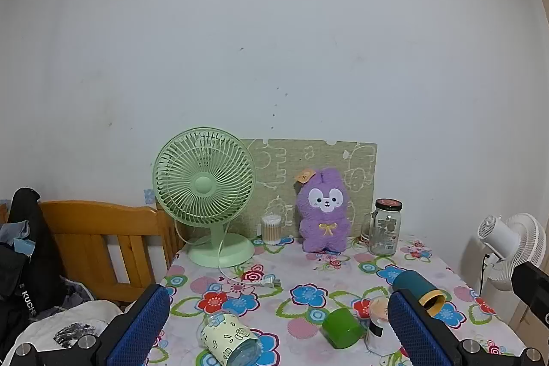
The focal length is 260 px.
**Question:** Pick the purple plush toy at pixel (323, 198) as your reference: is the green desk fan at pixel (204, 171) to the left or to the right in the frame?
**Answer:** left

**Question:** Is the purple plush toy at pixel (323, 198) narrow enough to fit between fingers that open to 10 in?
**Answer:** yes

